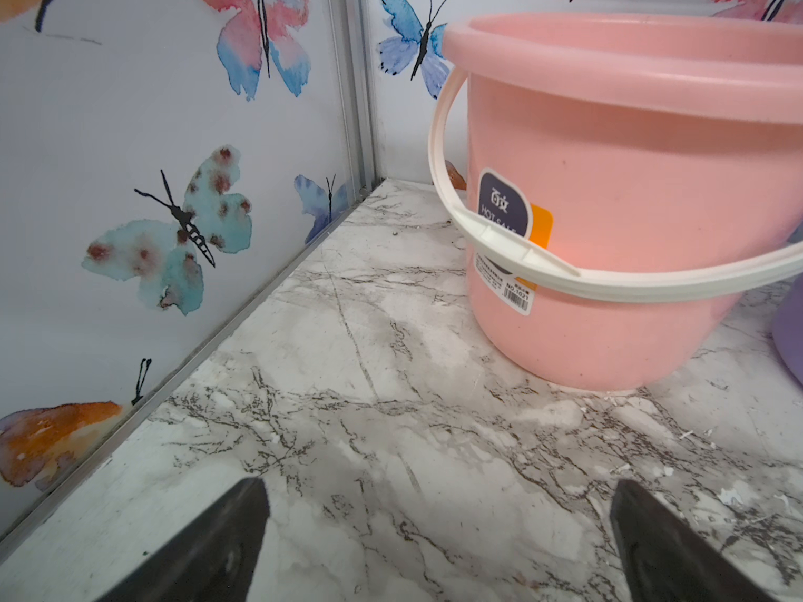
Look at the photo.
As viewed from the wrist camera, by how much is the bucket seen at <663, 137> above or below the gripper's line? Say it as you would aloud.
eight centimetres up
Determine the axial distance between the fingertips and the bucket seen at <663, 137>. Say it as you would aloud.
six centimetres
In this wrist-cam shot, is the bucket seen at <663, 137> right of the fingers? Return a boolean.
true
